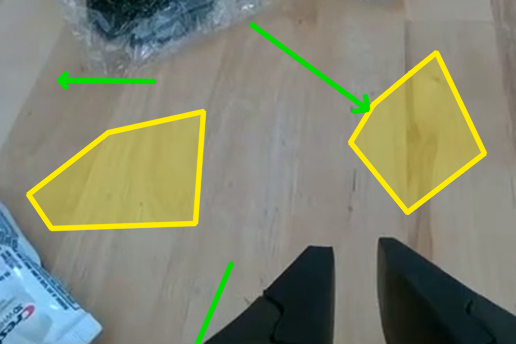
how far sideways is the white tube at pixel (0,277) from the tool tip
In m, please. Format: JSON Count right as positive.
{"right_m": -0.120}
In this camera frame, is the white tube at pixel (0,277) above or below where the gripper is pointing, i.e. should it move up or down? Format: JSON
{"answer": "down"}
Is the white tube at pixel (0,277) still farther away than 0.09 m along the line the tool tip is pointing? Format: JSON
{"answer": false}
